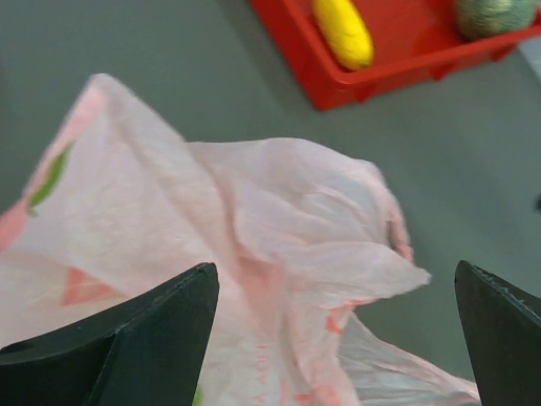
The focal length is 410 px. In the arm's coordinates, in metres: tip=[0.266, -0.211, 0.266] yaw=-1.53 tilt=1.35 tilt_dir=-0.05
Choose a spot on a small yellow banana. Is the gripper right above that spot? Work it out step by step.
Small yellow banana: at (342, 26)
Going straight down, the gripper lands at: (262, 333)
Error right in the picture ≈ 0.081 m
Error up in the picture ≈ 0.387 m
Picture right, in the arm's axes = (cos(yaw), sin(yaw)) = (cos(-1.53), sin(-1.53)) = (0.041, -0.999)
Picture up, in the arm's axes = (-sin(yaw), cos(yaw)) = (0.999, 0.041)
Move = error right * picture right + error up * picture up = 0.081 * (0.041, -0.999) + 0.387 * (0.999, 0.041) = (0.390, -0.065) m
New position = tip + move = (0.266, -0.211) + (0.390, -0.065) = (0.656, -0.276) m
Distance to move = sqrt(0.390^2 + (-0.065)^2) = 0.395 m
Lined up (within 0.02 m)? 0.395 >= 0.02, so no
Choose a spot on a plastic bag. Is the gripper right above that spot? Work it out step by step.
Plastic bag: at (300, 228)
Going straight down, the gripper lands at: (262, 333)
Error right in the picture ≈ 0.011 m
Error up in the picture ≈ 0.059 m
Picture right, in the arm's axes = (cos(yaw), sin(yaw)) = (cos(-1.53), sin(-1.53)) = (0.041, -0.999)
Picture up, in the arm's axes = (-sin(yaw), cos(yaw)) = (0.999, 0.041)
Move = error right * picture right + error up * picture up = 0.011 * (0.041, -0.999) + 0.059 * (0.999, 0.041) = (0.059, -0.009) m
New position = tip + move = (0.266, -0.211) + (0.059, -0.009) = (0.325, -0.220) m
Distance to move = sqrt(0.059^2 + (-0.009)^2) = 0.060 m
Lined up (within 0.02 m)? 0.060 >= 0.02, so no
